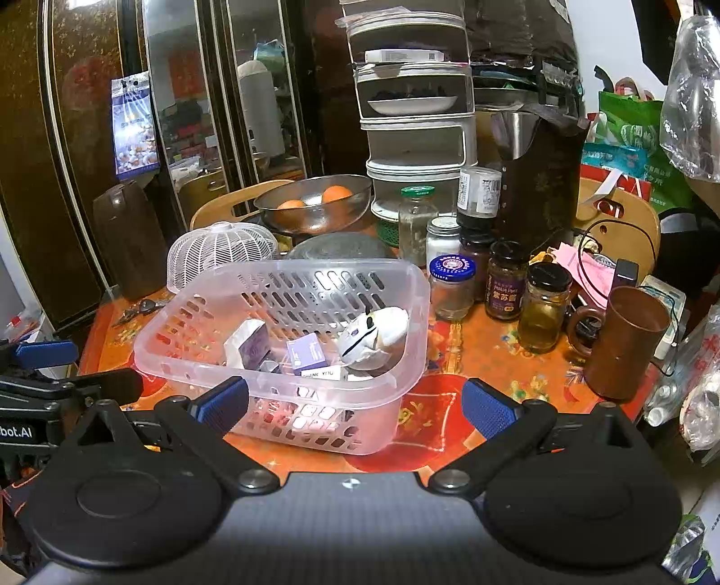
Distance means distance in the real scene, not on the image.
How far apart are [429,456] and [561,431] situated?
257 millimetres

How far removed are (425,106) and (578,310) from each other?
1.415 feet

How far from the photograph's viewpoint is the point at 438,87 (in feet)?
1.65

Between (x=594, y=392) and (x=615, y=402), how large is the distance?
0.03m

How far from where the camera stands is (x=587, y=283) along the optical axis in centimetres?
39.9

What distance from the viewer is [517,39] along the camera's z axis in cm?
66.1

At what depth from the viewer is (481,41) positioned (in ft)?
2.50

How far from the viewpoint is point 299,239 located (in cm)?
75.6

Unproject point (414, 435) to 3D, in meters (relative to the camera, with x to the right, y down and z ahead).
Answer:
(0.060, 0.141, 0.327)

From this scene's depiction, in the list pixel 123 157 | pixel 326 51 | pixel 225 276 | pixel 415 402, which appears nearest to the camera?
pixel 415 402

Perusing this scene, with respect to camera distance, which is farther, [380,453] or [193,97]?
[193,97]

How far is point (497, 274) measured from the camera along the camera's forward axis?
42.3 centimetres

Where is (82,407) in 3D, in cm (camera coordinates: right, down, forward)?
(-12.2, 4.8, 10.6)

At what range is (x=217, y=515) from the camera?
0.04 meters

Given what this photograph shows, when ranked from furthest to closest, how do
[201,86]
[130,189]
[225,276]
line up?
1. [201,86]
2. [130,189]
3. [225,276]

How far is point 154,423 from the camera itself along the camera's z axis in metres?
0.08

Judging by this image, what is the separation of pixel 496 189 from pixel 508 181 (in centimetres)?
2.5

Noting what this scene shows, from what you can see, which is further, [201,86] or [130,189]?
[201,86]

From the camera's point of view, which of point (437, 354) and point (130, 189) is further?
point (130, 189)

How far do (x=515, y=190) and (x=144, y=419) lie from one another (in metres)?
0.51

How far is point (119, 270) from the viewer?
0.63m

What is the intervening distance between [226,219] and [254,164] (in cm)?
37.4

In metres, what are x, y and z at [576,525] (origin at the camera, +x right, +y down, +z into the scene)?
(0.036, 0.037, 0.036)
